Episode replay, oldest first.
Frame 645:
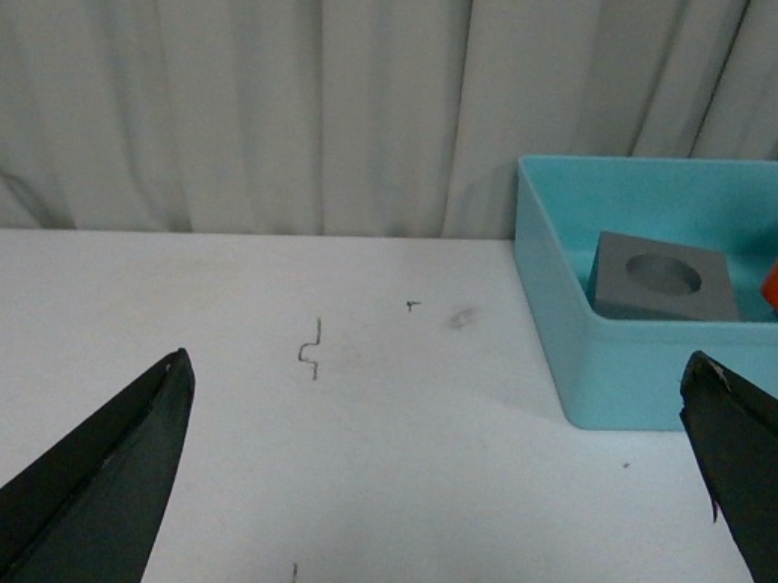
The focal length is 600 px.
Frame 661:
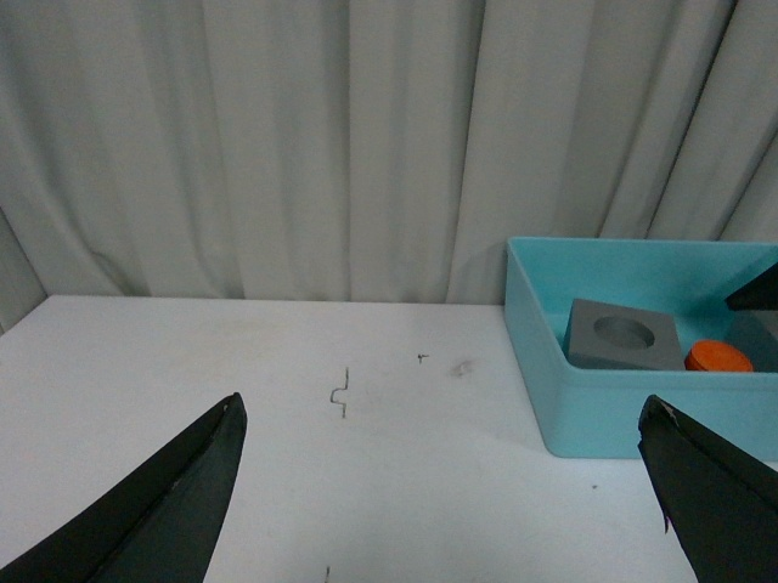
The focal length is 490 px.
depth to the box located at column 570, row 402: 0.371 m
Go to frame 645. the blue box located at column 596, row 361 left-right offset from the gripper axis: Right 0.132 m
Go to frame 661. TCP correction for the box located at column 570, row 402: Right 0.131 m / down 0.185 m
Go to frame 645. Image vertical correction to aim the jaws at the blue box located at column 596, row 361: Down
